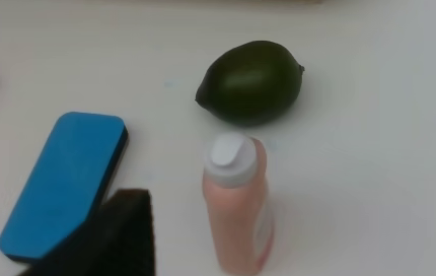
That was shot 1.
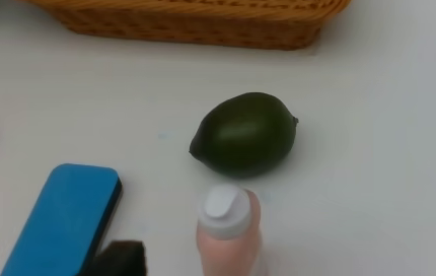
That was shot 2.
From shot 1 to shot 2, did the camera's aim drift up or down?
Up

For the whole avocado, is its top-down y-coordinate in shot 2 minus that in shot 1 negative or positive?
Positive

